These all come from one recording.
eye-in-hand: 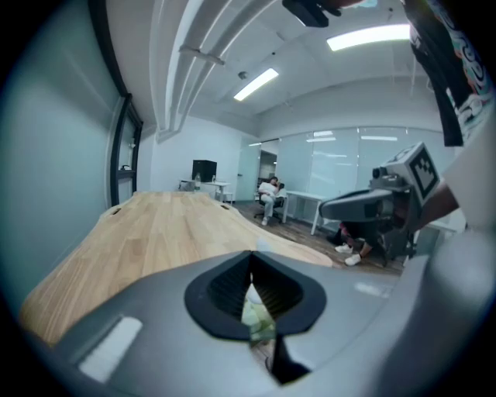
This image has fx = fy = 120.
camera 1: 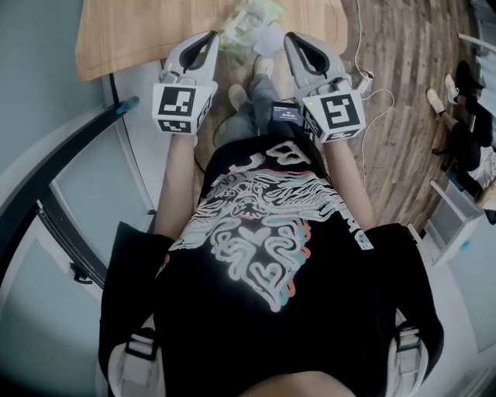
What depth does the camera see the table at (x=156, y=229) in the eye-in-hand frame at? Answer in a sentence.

The table at (x=156, y=229) in the eye-in-hand frame appears at a camera distance of 0.38 m.

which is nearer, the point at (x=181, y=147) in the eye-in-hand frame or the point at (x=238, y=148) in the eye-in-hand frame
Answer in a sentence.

For the point at (x=181, y=147) in the eye-in-hand frame versus the point at (x=238, y=148) in the eye-in-hand frame, closer to the camera is the point at (x=181, y=147) in the eye-in-hand frame.

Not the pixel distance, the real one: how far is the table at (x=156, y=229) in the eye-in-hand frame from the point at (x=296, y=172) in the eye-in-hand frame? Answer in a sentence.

The actual distance between the table at (x=156, y=229) in the eye-in-hand frame and the point at (x=296, y=172) in the eye-in-hand frame is close to 3.45 m.

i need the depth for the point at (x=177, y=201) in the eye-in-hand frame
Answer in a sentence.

The z-distance from the camera to the point at (x=177, y=201) in the eye-in-hand frame is 0.82 m.

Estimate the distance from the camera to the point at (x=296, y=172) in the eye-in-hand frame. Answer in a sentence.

The point at (x=296, y=172) in the eye-in-hand frame sits 3.25 m from the camera.

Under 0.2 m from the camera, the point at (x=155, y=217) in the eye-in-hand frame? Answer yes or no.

No.

